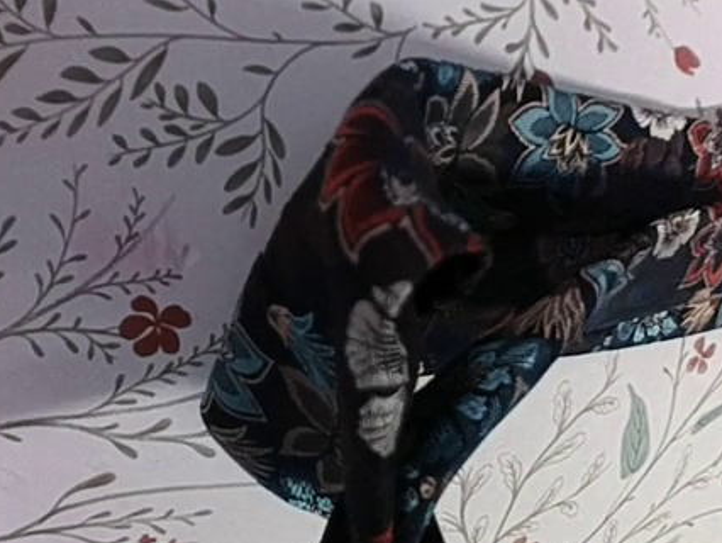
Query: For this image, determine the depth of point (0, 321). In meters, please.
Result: 0.109 m or so.
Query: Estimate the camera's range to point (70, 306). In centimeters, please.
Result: About 11.3 cm.
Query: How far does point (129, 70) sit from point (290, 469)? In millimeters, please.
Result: The distance is about 87 mm.
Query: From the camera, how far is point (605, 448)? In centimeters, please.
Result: It's roughly 16.4 cm from the lens.
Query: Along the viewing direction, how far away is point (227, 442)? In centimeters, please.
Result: It's roughly 11.8 cm from the lens.
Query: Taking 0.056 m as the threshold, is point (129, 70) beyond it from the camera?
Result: yep
